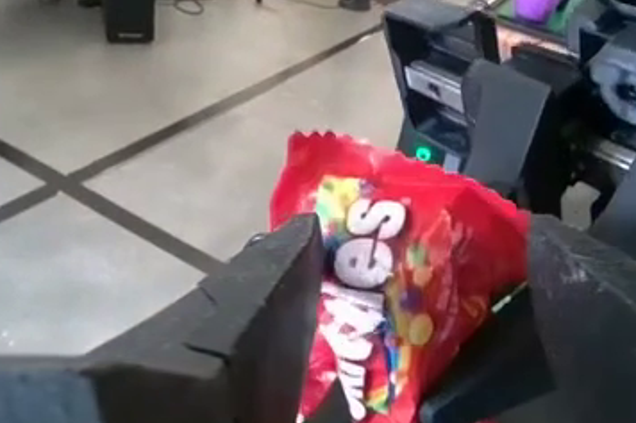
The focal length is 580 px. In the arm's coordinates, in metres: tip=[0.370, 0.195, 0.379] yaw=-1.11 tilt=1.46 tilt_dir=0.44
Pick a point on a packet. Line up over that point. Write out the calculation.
Packet: at (392, 263)
Spot straight below the gripper: (430, 244)
Gap right in the picture ≈ -0.007 m
Gap up in the picture ≈ -0.004 m
Picture right, in the arm's axes = (cos(yaw), sin(yaw)) = (cos(-1.11), sin(-1.11)) = (0.445, -0.896)
Picture up, in the arm's axes = (-sin(yaw), cos(yaw)) = (0.896, 0.445)
Move = gap right · picture right + gap up · picture up = -0.007 · (0.445, -0.896) + (-0.004) · (0.896, 0.445) = (-0.007, 0.004) m
New position = tip + move = (0.370, 0.195) + (-0.007, 0.004) = (0.363, 0.199) m
Distance to move = √((-0.007)² + 0.004²) = 0.008 m
Lined up to begin with (within 0.02 m)? 0.008 < 0.02, so yes
